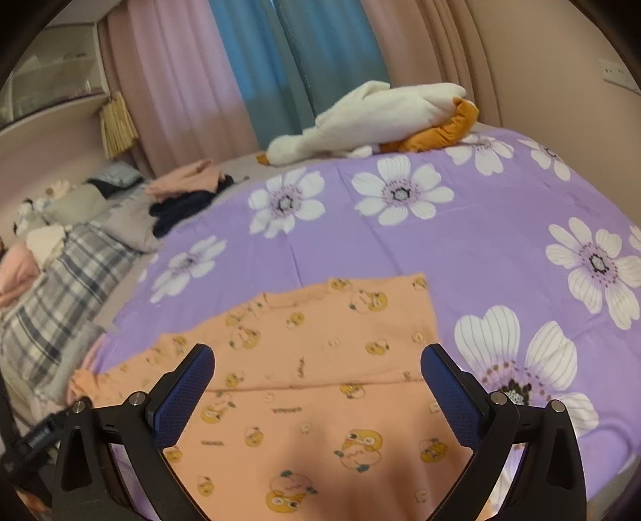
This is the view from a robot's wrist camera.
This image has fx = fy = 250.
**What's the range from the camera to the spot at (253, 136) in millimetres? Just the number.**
1264

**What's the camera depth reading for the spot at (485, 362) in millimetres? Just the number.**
195

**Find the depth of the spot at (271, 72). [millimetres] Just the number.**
1004

